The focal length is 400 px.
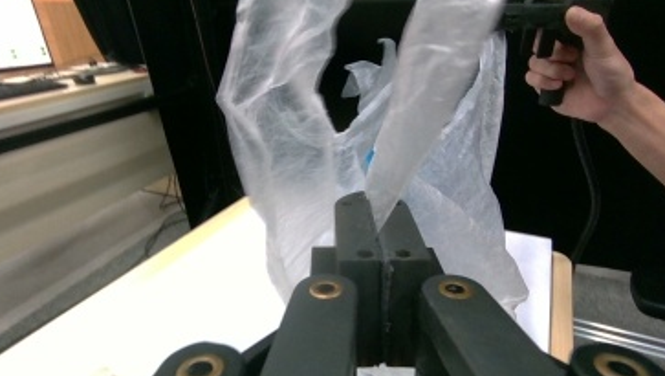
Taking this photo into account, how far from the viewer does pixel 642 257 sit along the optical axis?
4.730 ft

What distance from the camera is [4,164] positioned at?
4.433 feet

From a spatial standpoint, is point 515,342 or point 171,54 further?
point 171,54

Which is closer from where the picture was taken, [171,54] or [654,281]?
[654,281]

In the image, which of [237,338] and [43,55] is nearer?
[237,338]

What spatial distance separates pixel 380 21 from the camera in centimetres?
129.9

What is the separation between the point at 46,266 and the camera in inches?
68.14

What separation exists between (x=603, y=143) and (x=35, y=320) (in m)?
2.09

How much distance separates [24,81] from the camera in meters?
1.62

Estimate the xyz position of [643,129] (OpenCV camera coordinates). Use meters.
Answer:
(0.328, -0.062, 0.420)

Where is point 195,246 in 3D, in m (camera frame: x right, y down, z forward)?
(-0.220, 0.094, 0.632)

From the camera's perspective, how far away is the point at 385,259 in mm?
82

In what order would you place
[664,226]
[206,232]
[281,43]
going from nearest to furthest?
[281,43] < [206,232] < [664,226]

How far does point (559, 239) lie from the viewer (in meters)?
1.43

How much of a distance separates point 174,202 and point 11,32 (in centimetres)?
107.6

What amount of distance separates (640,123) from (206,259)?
0.57 metres

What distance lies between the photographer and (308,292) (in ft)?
0.23

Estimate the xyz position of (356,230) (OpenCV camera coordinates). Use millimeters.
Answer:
(5, 10, 93)

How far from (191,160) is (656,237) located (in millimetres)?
1739

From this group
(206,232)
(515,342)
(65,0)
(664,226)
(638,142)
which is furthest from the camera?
(65,0)

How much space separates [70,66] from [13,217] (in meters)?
0.93

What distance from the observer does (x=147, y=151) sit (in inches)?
74.71

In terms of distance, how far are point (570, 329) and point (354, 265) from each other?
1.619 feet
